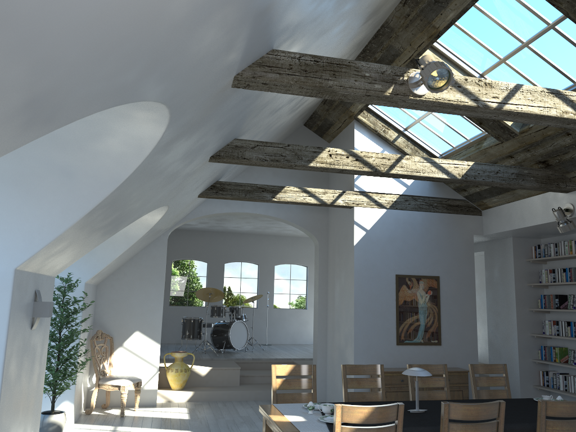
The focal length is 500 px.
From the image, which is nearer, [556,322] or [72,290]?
[72,290]

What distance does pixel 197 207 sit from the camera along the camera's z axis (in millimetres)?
8284

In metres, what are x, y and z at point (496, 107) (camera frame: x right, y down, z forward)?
(1.57, -0.81, 3.75)

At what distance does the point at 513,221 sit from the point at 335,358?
344 centimetres

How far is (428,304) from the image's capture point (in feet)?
25.1

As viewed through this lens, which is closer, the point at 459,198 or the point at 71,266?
the point at 71,266

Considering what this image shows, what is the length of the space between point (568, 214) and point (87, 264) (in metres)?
6.29

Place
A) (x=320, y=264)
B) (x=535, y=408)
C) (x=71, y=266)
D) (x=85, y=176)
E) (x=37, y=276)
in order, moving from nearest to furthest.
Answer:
(x=85, y=176) < (x=37, y=276) < (x=535, y=408) < (x=71, y=266) < (x=320, y=264)

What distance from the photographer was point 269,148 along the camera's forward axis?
17.6ft

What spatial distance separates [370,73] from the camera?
3.55 meters

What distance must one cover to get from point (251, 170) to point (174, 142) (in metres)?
4.99

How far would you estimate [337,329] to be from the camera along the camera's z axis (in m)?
8.01

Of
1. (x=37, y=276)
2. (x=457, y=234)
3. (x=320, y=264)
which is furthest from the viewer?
(x=320, y=264)

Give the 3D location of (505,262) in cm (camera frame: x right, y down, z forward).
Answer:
(362, 78, 831)

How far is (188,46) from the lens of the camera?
236 cm

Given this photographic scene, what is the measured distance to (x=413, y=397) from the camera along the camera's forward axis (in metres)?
5.24

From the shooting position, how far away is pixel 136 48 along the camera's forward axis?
201 cm

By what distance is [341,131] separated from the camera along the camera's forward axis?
8425 millimetres

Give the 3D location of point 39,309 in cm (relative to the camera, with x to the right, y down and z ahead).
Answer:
(-206, 77, 413)

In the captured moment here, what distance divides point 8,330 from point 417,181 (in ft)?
20.1

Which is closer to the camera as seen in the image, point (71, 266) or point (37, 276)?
point (37, 276)

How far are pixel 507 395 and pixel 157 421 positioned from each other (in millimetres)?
4421

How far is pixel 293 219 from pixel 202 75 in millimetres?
5925
